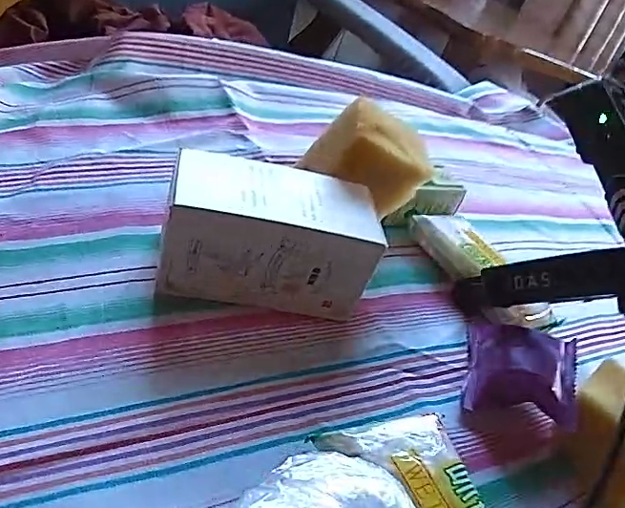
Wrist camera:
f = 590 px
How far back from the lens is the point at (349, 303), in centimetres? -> The camera is 28.0 cm from the point at (349, 303).
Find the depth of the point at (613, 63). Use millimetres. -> The point at (613, 63) sits about 1538 mm away.
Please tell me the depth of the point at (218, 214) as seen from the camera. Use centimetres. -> Roughly 24.1 cm from the viewpoint.
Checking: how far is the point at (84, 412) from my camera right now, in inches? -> About 7.9 in.
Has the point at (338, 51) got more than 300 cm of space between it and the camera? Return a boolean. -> false
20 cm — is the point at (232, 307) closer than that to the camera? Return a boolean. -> false
